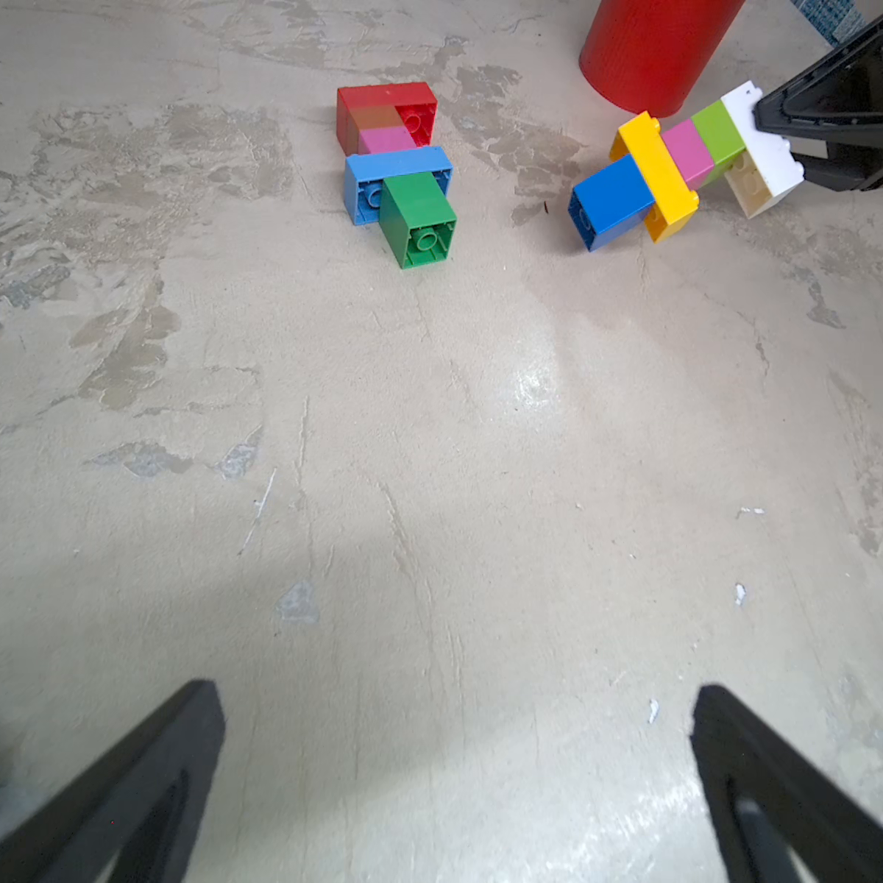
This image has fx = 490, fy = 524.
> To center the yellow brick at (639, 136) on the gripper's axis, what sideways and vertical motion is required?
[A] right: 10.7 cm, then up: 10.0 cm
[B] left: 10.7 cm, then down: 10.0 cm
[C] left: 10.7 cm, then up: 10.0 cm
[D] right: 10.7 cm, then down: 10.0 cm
A
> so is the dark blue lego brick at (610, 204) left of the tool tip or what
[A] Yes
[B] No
B
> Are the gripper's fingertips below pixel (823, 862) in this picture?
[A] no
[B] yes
A
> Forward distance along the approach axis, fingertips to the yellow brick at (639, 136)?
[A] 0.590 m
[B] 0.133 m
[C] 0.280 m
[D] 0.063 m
C
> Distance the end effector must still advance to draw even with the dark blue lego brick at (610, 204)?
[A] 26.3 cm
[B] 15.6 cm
A
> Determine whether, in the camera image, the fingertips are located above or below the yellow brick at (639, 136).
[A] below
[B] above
A
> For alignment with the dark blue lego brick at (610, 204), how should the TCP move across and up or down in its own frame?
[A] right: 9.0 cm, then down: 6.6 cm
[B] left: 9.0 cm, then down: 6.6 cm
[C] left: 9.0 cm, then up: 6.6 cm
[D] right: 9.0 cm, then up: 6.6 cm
D
